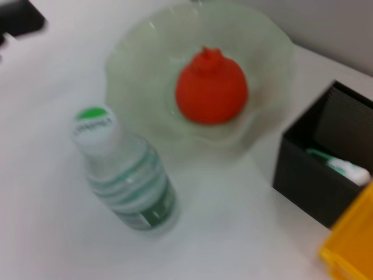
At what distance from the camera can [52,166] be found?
0.42 metres

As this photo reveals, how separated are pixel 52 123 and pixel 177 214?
0.21m

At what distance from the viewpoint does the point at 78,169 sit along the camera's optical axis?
1.350 ft

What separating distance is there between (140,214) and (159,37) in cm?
25.8

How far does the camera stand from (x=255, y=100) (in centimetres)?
41.5

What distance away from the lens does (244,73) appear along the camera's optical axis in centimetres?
43.5

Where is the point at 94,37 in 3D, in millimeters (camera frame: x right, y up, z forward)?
(-140, 152, 522)

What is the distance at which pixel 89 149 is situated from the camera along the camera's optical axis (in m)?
0.23

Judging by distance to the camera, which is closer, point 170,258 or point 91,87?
point 170,258

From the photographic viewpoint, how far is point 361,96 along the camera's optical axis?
290mm

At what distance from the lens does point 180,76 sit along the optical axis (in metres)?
0.39

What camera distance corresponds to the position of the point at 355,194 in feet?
0.86

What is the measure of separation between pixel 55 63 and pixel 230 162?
0.30 meters

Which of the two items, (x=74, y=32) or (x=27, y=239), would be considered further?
(x=74, y=32)

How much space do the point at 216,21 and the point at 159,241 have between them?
28.1 cm

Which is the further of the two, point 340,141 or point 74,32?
point 74,32

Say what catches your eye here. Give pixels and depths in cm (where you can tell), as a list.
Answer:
- pale-green fruit plate (134, 52): 45.5 cm
- white-and-green glue stick (344, 170)
- black mesh pen holder (317, 174)
- bottle (126, 180): 26.1 cm
- orange (212, 91): 36.9 cm

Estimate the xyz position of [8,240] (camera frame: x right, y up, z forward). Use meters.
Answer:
(-0.194, -0.106, 0.379)
